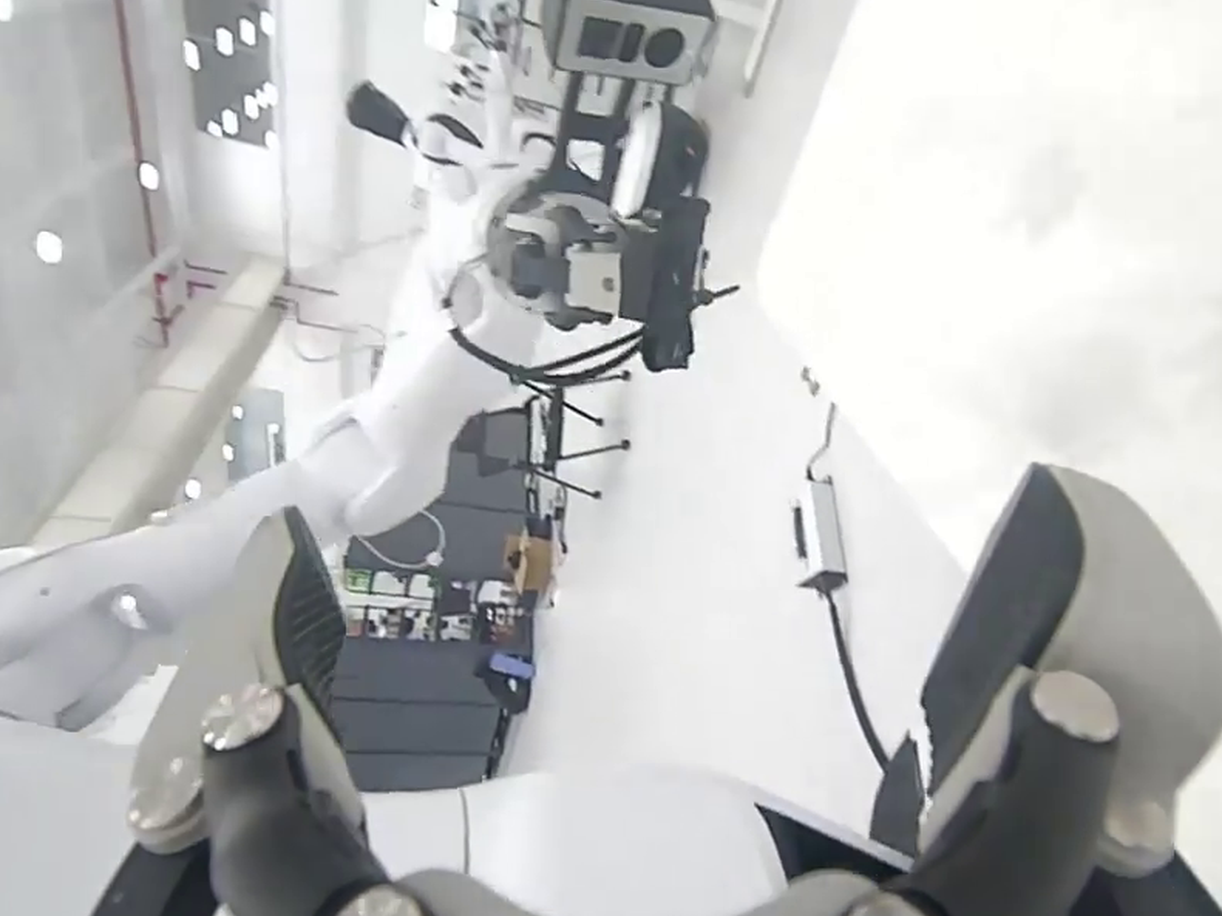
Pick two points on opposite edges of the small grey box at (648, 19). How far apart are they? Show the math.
Real size ~ 7.2 cm
Endpoints: (543, 4), (711, 29)
Apparent size = sqrt((711 - 543)**2 + (29 - 4)**2) = 170 px
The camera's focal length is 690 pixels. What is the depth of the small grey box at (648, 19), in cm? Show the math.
Distance = focal length * real size / apparent size = 690 * 7.2 / 170 = 29.2 cm
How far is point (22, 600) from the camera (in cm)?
47.9
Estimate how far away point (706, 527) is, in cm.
244.0
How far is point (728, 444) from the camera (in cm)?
238.1
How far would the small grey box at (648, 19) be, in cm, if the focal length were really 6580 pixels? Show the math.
Distance = focal length * real size / apparent size = 6580 * 7.2 / 170 = 278.7 cm
